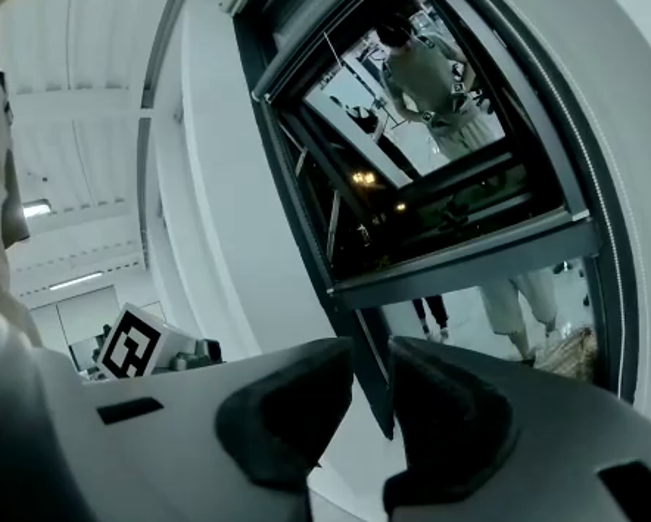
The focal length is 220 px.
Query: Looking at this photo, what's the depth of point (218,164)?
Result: 61.9 centimetres
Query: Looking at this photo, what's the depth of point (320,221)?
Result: 80.8 centimetres
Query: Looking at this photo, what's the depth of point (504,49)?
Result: 21.6 centimetres
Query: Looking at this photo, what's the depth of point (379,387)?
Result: 79.3 centimetres
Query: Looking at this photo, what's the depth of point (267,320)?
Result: 61.3 centimetres
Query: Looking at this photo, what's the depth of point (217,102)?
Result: 64.6 centimetres
